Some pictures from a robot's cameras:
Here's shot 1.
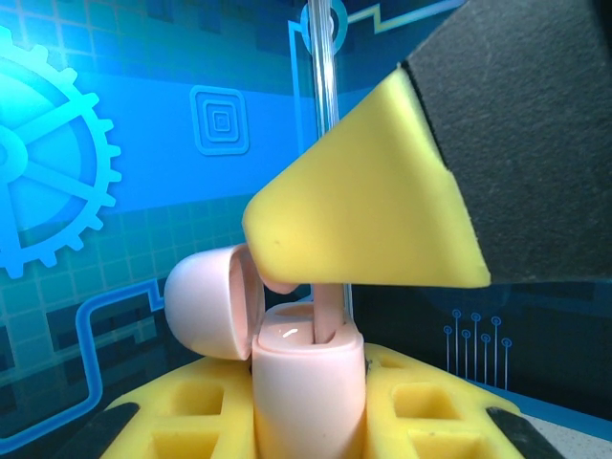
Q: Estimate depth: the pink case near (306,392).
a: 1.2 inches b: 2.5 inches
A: b: 2.5 inches
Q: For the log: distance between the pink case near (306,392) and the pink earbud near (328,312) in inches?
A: 0.6 inches
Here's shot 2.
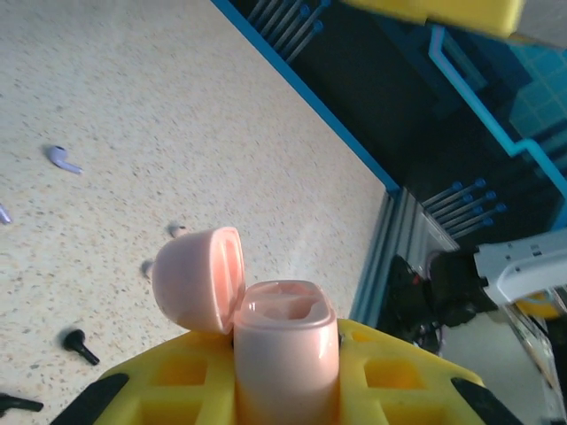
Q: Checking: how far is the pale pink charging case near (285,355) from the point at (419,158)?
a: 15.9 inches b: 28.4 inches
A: b: 28.4 inches
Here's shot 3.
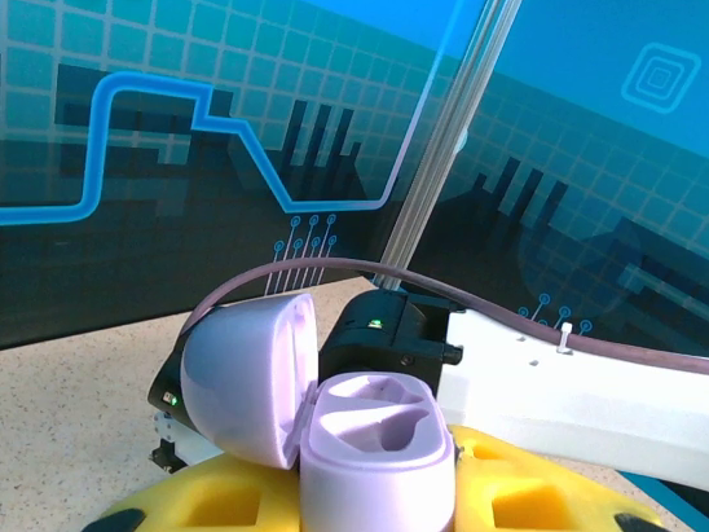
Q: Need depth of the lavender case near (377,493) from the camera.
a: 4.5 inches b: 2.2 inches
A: b: 2.2 inches
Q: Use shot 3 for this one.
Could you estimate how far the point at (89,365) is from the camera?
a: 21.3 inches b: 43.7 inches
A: a: 21.3 inches
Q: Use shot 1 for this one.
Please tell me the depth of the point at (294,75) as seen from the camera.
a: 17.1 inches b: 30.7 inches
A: b: 30.7 inches
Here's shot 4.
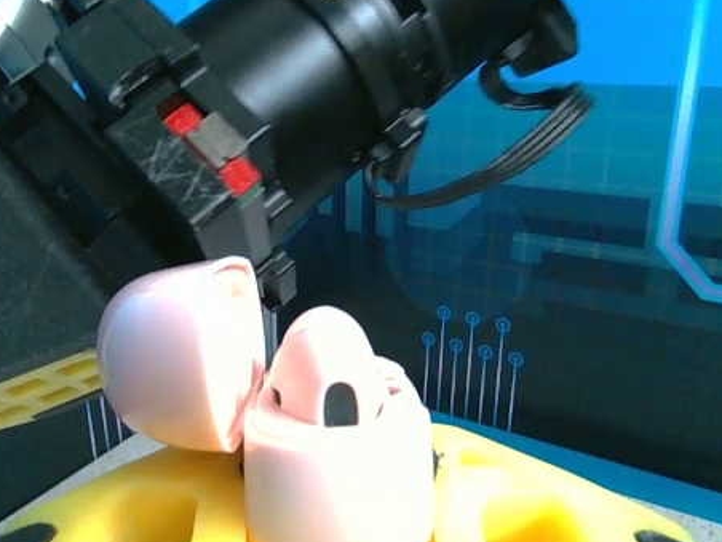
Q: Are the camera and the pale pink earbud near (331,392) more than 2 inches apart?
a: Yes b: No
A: a: Yes
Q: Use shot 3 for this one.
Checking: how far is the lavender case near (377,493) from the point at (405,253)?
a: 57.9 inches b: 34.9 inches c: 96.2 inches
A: b: 34.9 inches
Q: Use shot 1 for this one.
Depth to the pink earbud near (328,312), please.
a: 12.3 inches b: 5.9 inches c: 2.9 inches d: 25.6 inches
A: c: 2.9 inches
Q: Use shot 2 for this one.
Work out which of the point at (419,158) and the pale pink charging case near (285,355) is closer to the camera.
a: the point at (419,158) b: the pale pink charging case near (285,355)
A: b: the pale pink charging case near (285,355)
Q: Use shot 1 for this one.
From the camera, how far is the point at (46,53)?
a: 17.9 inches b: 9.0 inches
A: a: 17.9 inches
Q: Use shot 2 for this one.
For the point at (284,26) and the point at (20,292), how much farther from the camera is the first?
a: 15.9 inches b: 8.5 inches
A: a: 15.9 inches
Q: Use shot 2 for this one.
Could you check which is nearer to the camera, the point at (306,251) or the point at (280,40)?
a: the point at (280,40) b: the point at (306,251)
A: b: the point at (306,251)
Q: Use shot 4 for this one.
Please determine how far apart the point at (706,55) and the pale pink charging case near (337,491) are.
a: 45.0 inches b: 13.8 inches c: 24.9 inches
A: c: 24.9 inches
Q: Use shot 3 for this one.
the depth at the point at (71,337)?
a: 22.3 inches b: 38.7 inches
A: a: 22.3 inches
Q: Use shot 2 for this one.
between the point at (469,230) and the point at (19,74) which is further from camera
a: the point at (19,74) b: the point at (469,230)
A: b: the point at (469,230)
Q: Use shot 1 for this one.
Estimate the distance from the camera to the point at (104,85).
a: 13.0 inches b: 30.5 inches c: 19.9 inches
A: c: 19.9 inches
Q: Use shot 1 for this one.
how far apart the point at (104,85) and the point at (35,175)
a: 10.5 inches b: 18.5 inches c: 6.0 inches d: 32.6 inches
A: c: 6.0 inches
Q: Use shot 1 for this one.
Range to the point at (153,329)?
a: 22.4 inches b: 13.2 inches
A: a: 22.4 inches
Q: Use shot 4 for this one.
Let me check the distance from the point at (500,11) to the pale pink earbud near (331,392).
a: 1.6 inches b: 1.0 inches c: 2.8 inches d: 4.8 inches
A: d: 4.8 inches
